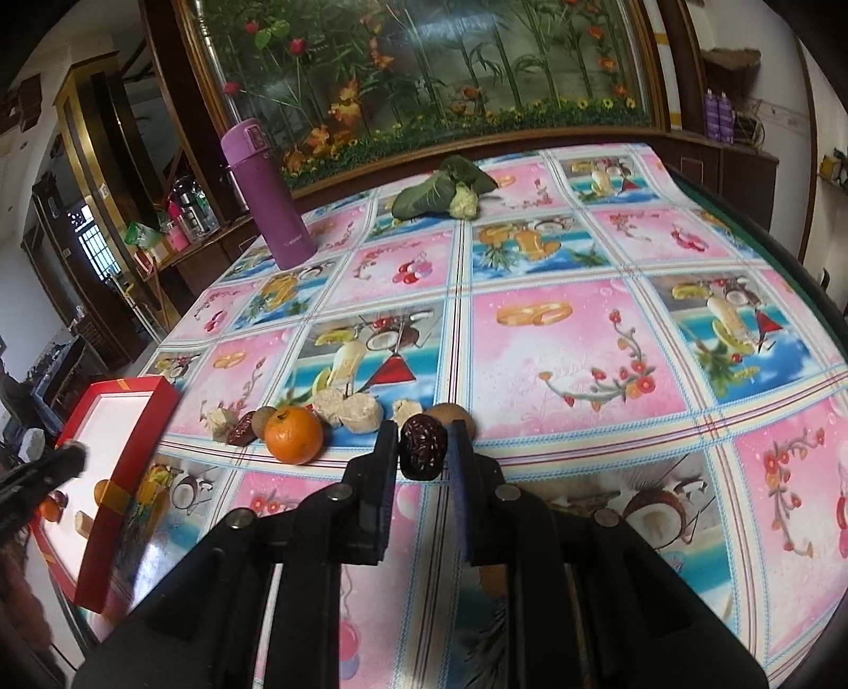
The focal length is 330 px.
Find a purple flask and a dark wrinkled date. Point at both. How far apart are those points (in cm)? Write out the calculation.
Purple flask: pixel (245, 147), depth ≈ 30.8 cm
Dark wrinkled date: pixel (422, 434), depth ≈ 11.7 cm
Difference in the image plane ≈ 36.0 cm
Depth difference = 30.8 - 11.7 = 19.1 cm
Distance = √(difference in the image plane² + depth difference²) = √(36.0² + 19.1²) = 40.8 cm
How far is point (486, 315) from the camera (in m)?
0.23
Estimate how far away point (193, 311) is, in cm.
42.7
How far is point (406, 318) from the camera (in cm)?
25.3
